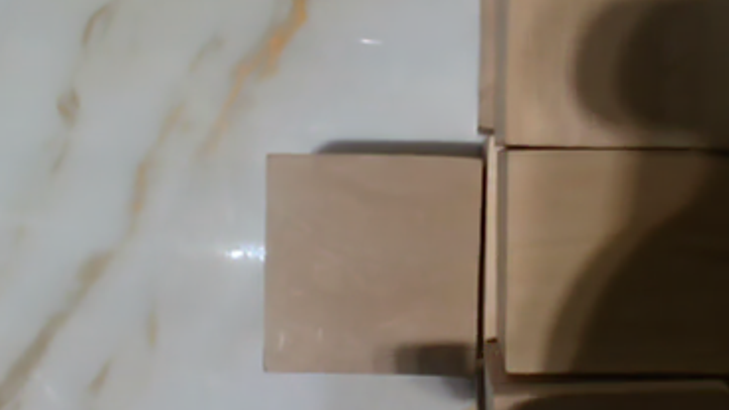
Range to the surface at (169, 197)?
A. 140 mm
B. 303 mm
C. 64 mm
B

What distance separates the surface at (686, 16) from the camera?
A. 180 mm
B. 270 mm
A

Tell me how far into the scene the surface at (486, 212) sits, measured from the camera.
A. 380 mm
B. 612 mm
C. 147 mm
D. 236 mm
D

How far back from the lens is the surface at (300, 117)?
A. 460 mm
B. 297 mm
B

Which is further into the scene, the surface at (567, 403) or the surface at (54, 56)?
A. the surface at (567, 403)
B. the surface at (54, 56)
B

Could you estimate how far the surface at (278, 387) is from the camera?
A. 302 mm
B. 626 mm
A

